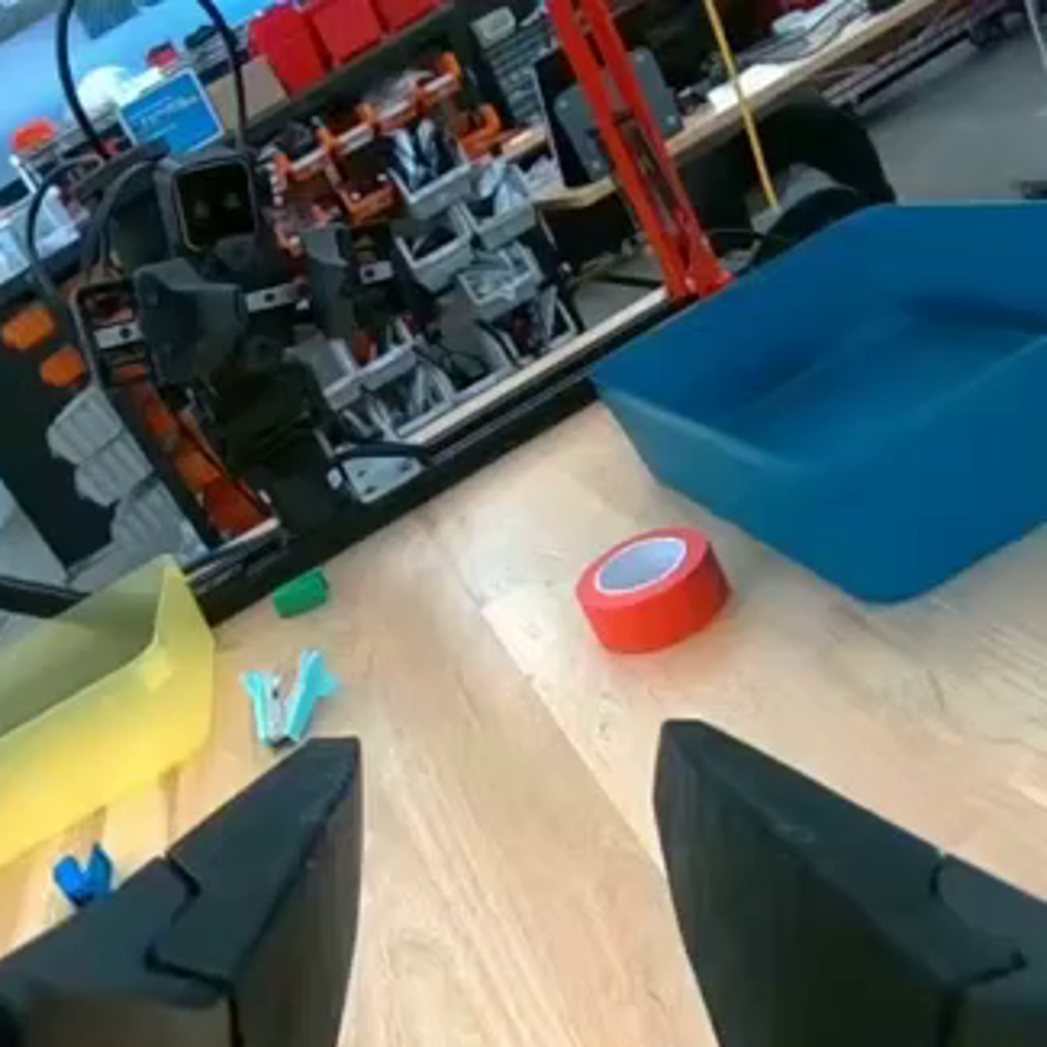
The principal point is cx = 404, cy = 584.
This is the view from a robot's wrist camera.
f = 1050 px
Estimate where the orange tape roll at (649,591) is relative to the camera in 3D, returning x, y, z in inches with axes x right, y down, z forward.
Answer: (3.9, 0.1, 16.9)
